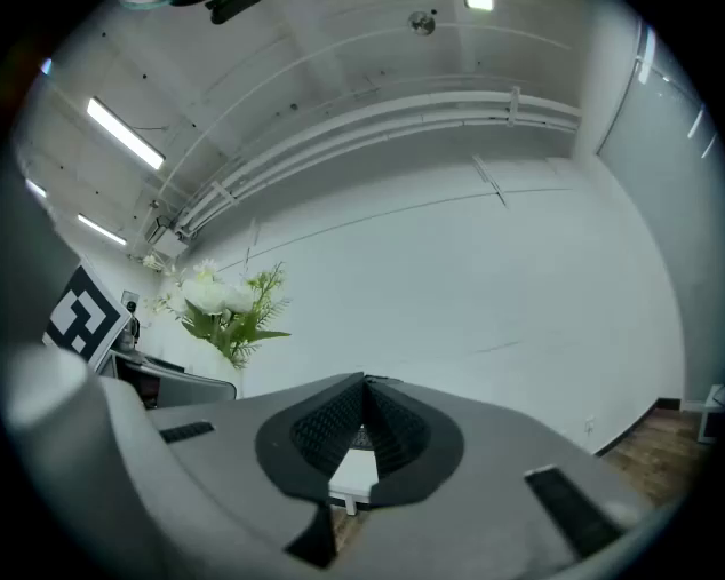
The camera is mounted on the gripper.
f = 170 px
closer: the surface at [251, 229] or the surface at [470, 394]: the surface at [470, 394]
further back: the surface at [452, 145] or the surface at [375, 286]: the surface at [452, 145]
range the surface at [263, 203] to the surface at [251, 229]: 0.56 metres
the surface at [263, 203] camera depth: 2.45 metres
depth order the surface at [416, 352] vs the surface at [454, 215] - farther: the surface at [454, 215]
